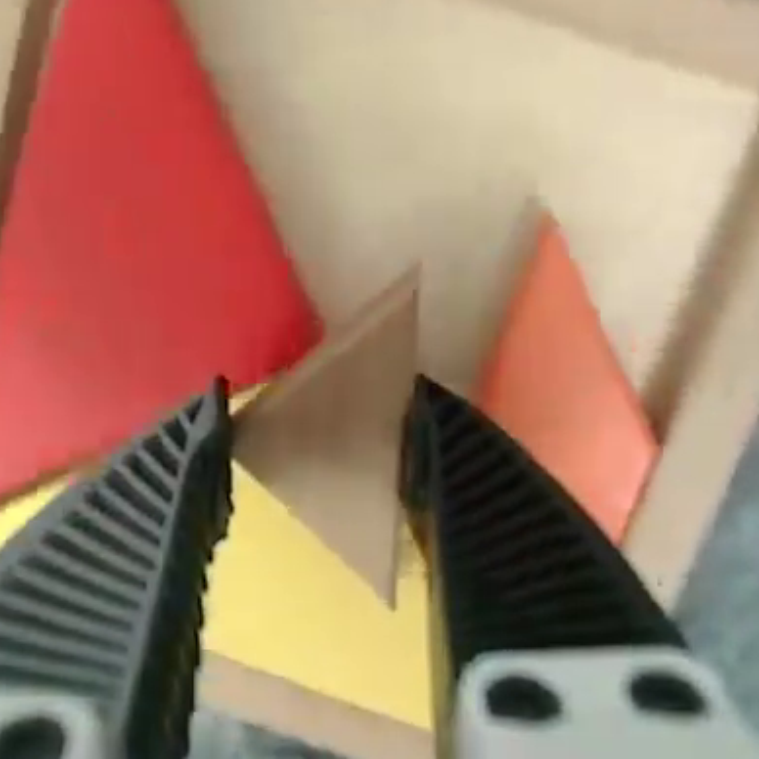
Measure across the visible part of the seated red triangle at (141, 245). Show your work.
Actual size ≈ 4.5 cm
Endpoints: (4, 207), (303, 291)
Apparent size = sqrt((303 - 4)^2 + (291 - 207)^2) = 311 px
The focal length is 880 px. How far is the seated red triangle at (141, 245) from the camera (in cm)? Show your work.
Depth = focal length * actual size / apparent size = 880 * 4.5 / 311 = 12.7 cm
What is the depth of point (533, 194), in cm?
12.4
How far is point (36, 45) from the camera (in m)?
0.125
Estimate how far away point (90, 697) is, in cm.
7.4
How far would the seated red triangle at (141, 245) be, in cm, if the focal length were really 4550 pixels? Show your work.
Depth = focal length * actual size / apparent size = 4550 * 4.5 / 311 = 65.8 cm
